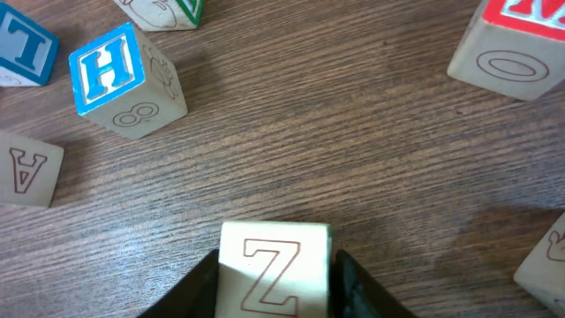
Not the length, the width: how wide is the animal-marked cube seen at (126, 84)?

44 millimeters or so.

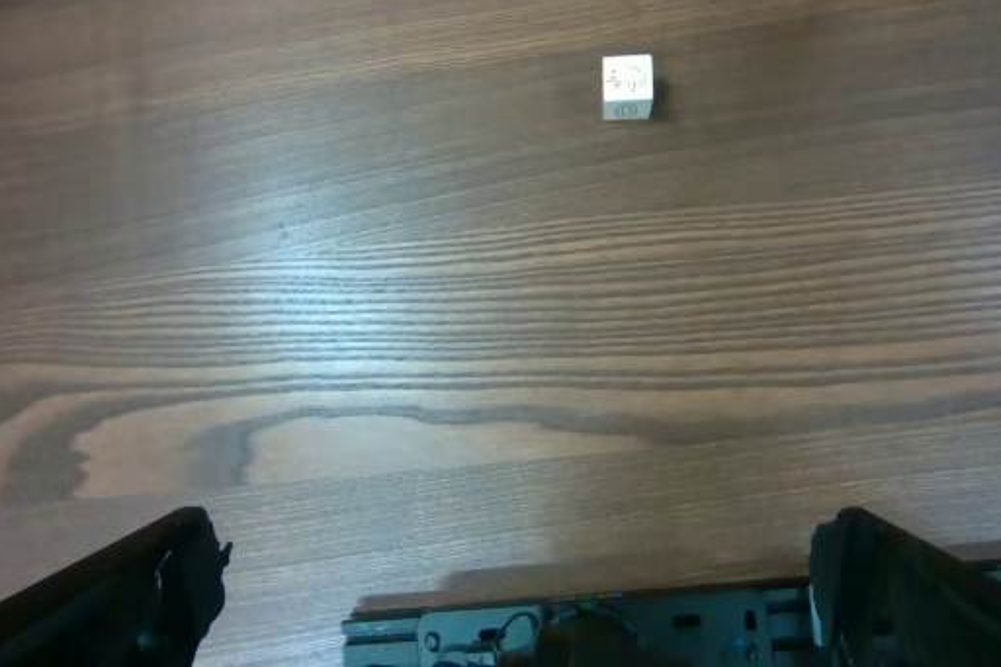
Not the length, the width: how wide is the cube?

31 millimeters or so.

